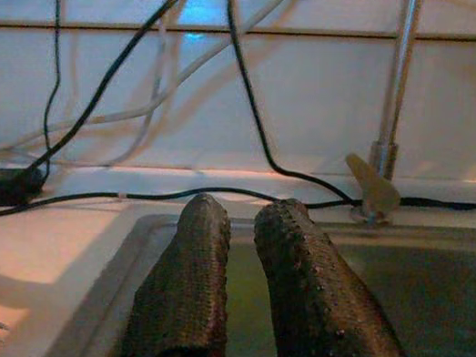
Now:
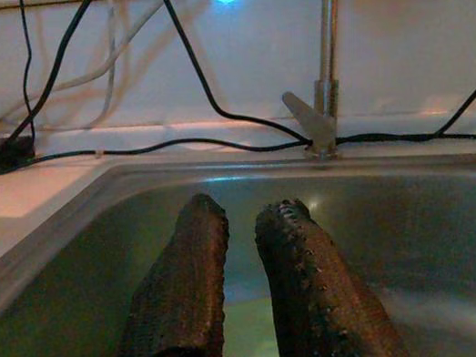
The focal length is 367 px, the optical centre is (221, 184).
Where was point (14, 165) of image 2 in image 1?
[20, 203]
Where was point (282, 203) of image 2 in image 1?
on the gripper
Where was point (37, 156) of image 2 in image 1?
[46, 193]
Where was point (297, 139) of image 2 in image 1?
[341, 198]
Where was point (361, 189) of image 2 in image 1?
[420, 262]
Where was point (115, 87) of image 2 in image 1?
[151, 126]
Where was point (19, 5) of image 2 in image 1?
[53, 26]
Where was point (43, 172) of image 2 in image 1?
[59, 216]
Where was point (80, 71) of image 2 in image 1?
[114, 105]
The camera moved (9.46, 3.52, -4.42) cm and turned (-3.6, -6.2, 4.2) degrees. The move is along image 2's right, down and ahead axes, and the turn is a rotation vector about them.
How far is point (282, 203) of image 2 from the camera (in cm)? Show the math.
In image 1: it moves with the camera, so can't triangulate
Depth ≈ 9.2 cm
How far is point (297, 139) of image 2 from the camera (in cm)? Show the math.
In image 1: (341, 198)
Lens distortion: small
With the camera's turn undone = (341, 198) rotated by (3.6, 6.2, -4.2) degrees = (387, 164)
Parallax in x = 387 - 297 = 90 px
Pixels from centre = 387 - 221 = 166 px
Depth = (focal length × move right - pixels from centre × move ahead) / parallax = (367 × 9.46 - 166 × (-4.42)) / 90 = (3471.82 - (-733.72)) / 90 = 4205.54 / 90 = 46.7 cm
